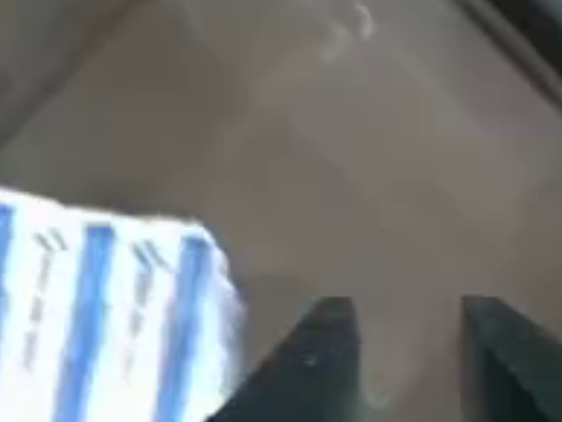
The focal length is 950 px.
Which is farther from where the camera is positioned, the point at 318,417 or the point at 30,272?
the point at 30,272

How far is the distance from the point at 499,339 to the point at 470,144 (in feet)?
0.36

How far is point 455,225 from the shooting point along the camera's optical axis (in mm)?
198

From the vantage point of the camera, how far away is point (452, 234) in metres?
0.20

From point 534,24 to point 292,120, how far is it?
0.06 meters

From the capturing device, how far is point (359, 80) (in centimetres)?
19.4

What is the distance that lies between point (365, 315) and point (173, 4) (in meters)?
0.07

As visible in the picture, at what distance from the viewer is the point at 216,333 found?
18.4 cm

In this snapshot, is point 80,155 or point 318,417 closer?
point 318,417

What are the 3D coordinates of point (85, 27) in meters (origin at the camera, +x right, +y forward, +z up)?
(-0.037, 0.182, 0.035)

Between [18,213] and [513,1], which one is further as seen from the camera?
[513,1]

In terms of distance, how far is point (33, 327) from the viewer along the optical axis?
0.17m

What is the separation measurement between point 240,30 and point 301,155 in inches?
1.09

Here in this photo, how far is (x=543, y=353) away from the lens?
0.09 metres

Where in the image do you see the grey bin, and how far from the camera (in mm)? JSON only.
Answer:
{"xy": [429, 48], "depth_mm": 198}

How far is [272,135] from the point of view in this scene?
19.0cm

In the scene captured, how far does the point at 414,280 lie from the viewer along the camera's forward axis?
0.642ft

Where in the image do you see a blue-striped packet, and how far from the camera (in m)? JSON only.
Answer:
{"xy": [59, 394], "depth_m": 0.174}

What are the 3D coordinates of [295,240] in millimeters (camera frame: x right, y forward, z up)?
(3, 190, -6)
